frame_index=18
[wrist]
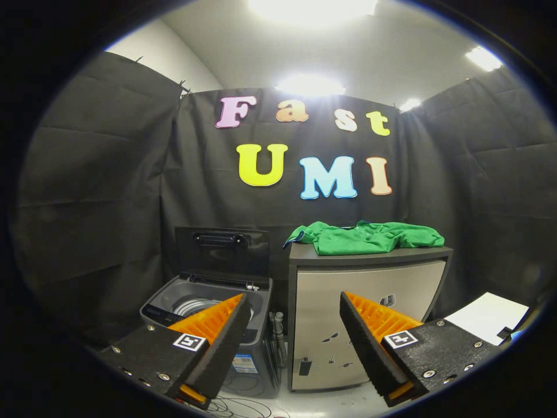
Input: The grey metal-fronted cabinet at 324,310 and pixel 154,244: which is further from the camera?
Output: Pixel 154,244 is the farther one.
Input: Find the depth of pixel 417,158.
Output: 1084 mm or so.
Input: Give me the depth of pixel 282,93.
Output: It's roughly 1205 mm from the lens.
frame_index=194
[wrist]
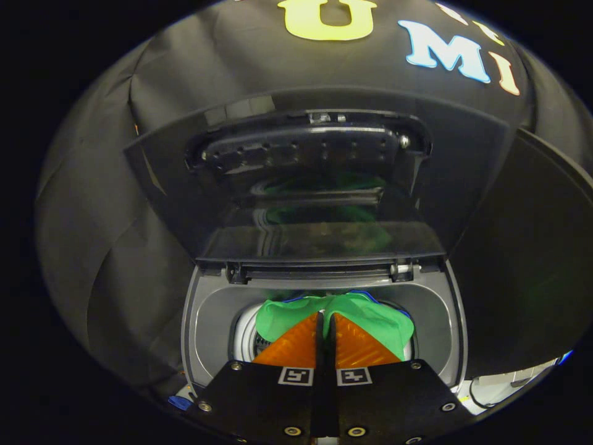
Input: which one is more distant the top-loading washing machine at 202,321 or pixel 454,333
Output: I'd go with the top-loading washing machine at 202,321.
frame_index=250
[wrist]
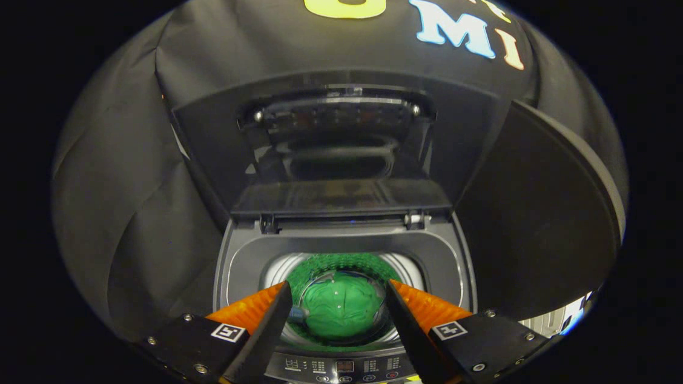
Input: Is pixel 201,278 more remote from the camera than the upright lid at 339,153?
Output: yes
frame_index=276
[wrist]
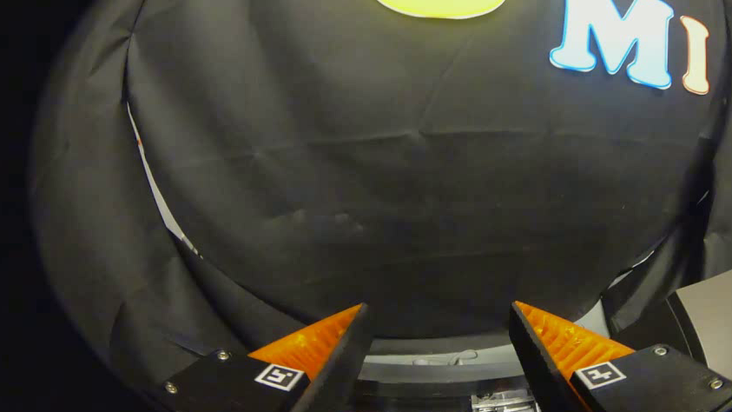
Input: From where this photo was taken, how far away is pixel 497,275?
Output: About 786 mm from the camera.
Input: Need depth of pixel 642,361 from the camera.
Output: Its depth is about 44 mm.
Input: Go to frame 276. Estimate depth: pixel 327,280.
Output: Close to 772 mm.
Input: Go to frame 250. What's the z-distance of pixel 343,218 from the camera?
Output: 299 mm, roughly.
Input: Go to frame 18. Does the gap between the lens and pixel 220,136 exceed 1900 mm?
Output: no
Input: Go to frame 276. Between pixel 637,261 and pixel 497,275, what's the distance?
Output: Estimated: 692 mm.
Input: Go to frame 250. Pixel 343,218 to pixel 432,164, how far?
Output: It comes to 157 mm.
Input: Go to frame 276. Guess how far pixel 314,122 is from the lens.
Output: It's roughly 535 mm from the lens.
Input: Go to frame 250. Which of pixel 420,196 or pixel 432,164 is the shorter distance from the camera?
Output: Pixel 432,164 sits closer.
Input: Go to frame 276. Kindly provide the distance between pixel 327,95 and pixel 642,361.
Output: Somewhere around 576 mm.
